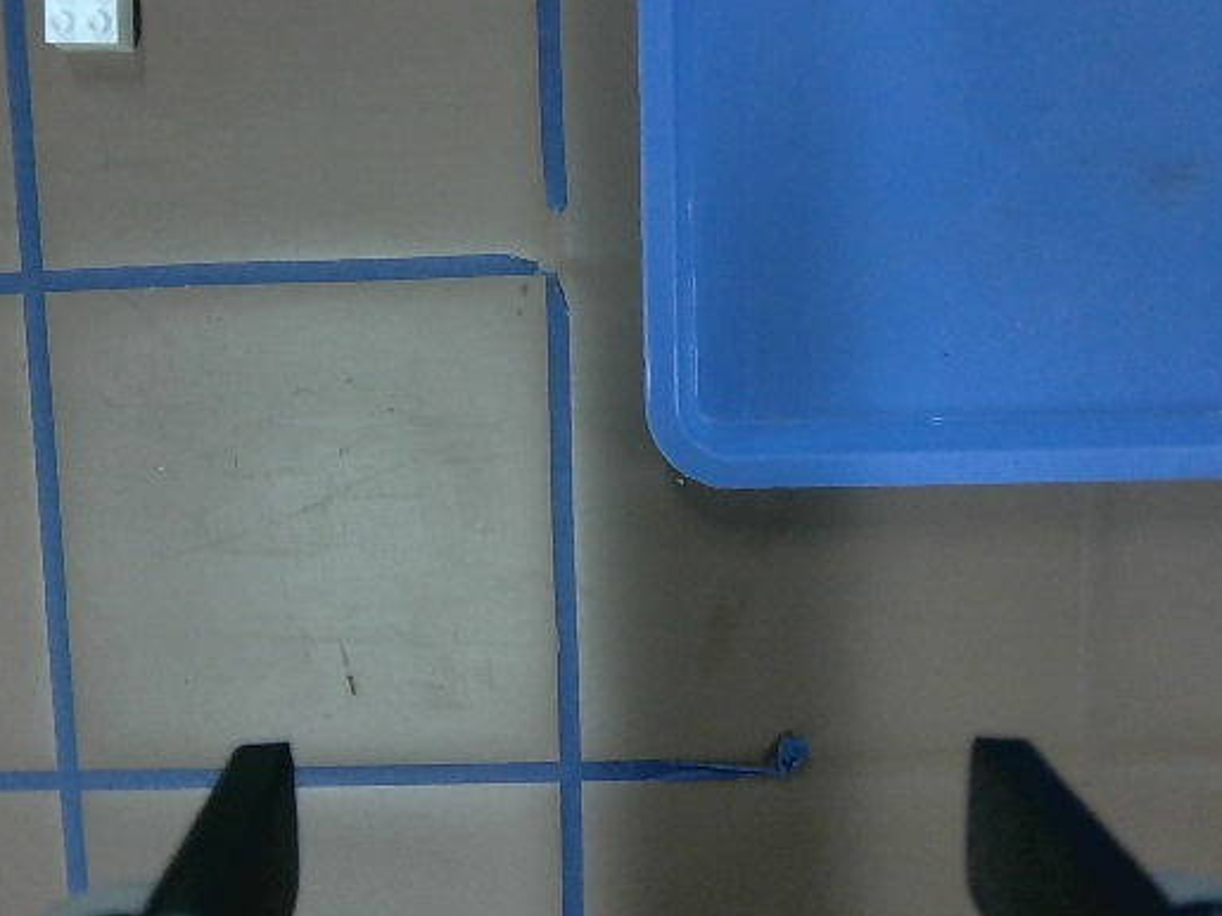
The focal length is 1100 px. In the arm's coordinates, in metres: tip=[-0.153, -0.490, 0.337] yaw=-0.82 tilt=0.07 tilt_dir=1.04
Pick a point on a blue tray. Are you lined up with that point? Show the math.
Blue tray: at (976, 91)
Going straight down, the gripper lands at: (599, 444)
Error right in the picture ≈ 0.169 m
Error up in the picture ≈ 0.154 m
Picture right, in the arm's axes = (cos(yaw), sin(yaw)) = (cos(-0.82), sin(-0.82)) = (0.682, -0.731)
Picture up, in the arm's axes = (-sin(yaw), cos(yaw)) = (0.731, 0.682)
Move = error right × picture right + error up × picture up = 0.169 × (0.682, -0.731) + 0.154 × (0.731, 0.682) = (0.228, -0.019) m
Target = tip + move = (-0.153, -0.490) + (0.228, -0.019) = (0.075, -0.509) m
Distance to move = √(0.228² + (-0.019)²) = 0.229 m
Lined up (within 0.02 m)? 0.229 ≥ 0.02, so no
